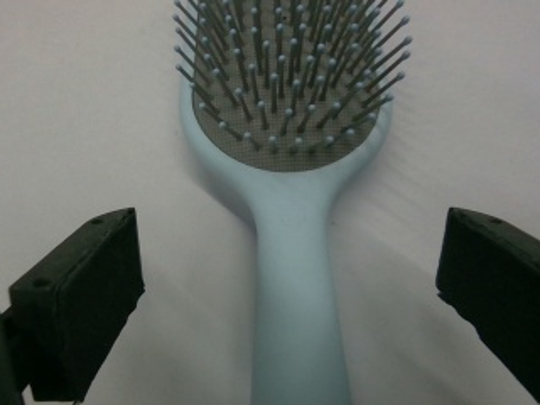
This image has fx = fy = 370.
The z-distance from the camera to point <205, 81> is 14cm.
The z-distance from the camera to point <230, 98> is 13cm.
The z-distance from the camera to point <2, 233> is 15cm.
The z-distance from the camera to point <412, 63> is 18cm.
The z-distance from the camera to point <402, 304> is 14cm.
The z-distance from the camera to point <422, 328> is 14cm.
